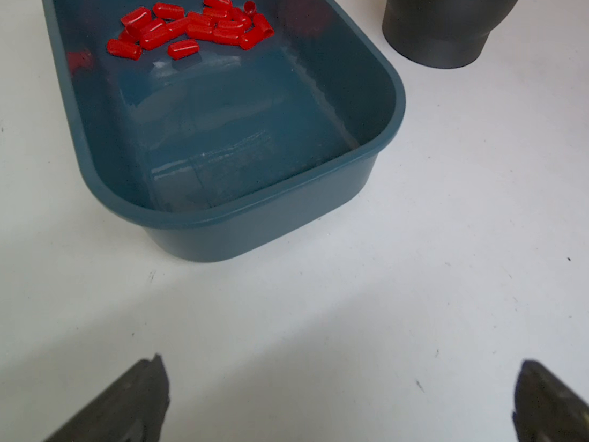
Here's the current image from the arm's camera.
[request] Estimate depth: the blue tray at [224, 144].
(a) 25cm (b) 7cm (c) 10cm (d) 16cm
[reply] a
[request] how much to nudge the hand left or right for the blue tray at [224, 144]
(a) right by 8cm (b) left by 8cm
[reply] b
